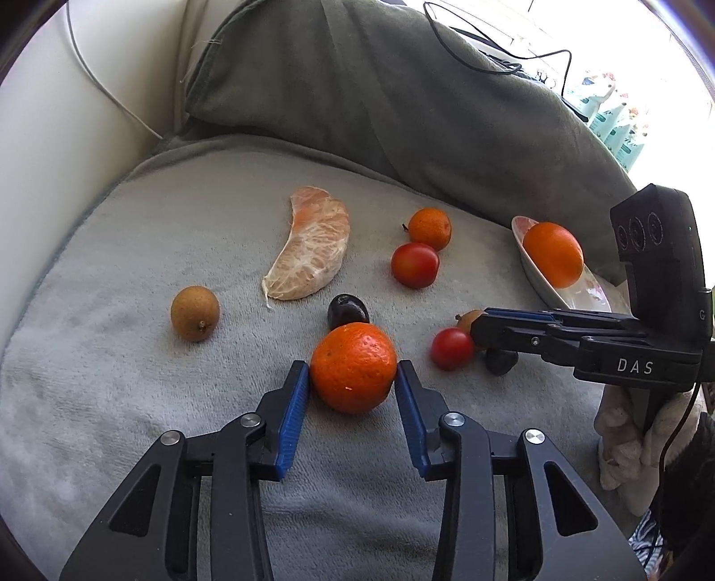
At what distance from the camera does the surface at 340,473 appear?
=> 9.7 cm
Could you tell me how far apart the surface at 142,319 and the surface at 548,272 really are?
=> 32.9 cm
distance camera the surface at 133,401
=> 8.6 cm
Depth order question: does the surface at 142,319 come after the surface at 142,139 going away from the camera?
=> No
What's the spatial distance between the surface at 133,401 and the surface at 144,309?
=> 5.2 cm
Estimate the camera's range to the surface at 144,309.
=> 11.6 cm
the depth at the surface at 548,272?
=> 22.4 cm
